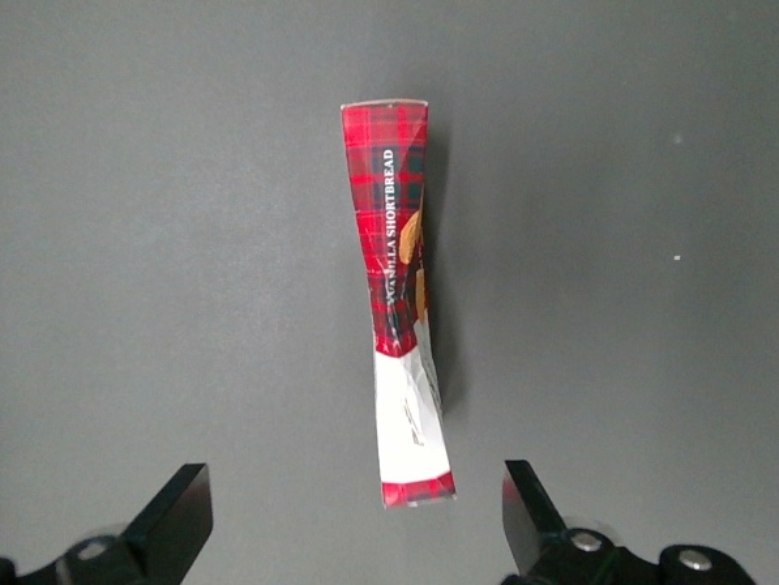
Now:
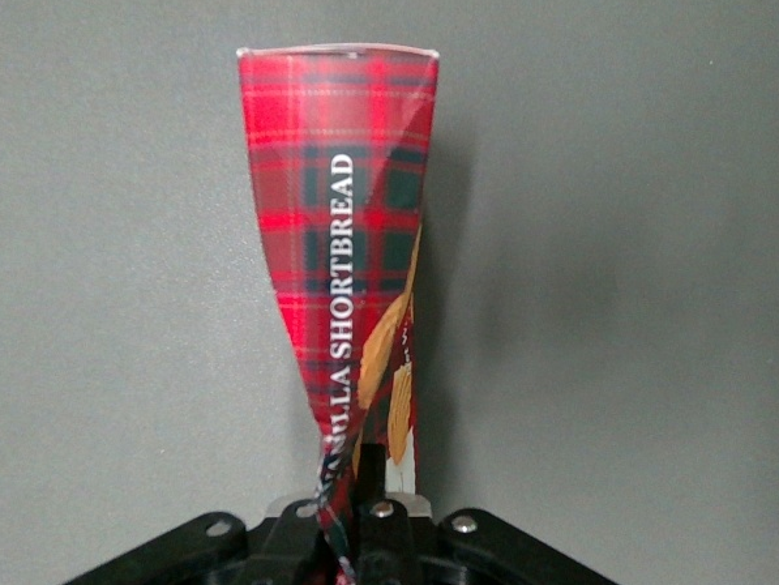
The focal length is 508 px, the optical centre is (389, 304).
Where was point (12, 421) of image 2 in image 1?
[191, 307]
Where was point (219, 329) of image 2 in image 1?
[319, 249]
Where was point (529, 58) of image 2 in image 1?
[509, 80]
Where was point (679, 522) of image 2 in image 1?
[603, 373]
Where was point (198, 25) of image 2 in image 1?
[310, 61]
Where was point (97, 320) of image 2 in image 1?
[244, 243]
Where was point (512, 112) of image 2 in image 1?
[499, 114]
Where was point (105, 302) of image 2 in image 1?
[249, 232]
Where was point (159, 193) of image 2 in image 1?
[284, 165]
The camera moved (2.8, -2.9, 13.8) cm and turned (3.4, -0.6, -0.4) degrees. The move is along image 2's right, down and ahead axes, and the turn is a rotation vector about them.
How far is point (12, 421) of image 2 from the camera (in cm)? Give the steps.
In image 1: (191, 307)
Lens distortion: small
With the camera's turn undone = (191, 307) rotated by (-3.4, 0.6, 0.4) degrees = (197, 336)
Parallax in x = 197 - 12 = 185 px
Pixels from centre = 197 - 389 = -192 px
Depth = (focal length * move right - pixels from centre * move ahead) / parallax = (508 * 2.8 - (-192) * 13.8) / 185 = (1422.4 - (-2649.6)) / 185 = 4072 / 185 = 22.0 cm
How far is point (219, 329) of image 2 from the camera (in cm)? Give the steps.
In image 1: (319, 249)
Lens distortion: small
With the camera's turn undone = (319, 249) rotated by (-3.4, 0.6, 0.4) degrees = (325, 279)
Parallax in x = 325 - 219 = 106 px
Pixels from centre = 325 - 389 = -64 px
Depth = (focal length * move right - pixels from centre * move ahead) / parallax = (508 * 2.8 - (-64) * 13.8) / 106 = (1422.4 - (-883.2)) / 106 = 2305.6 / 106 = 21.8 cm
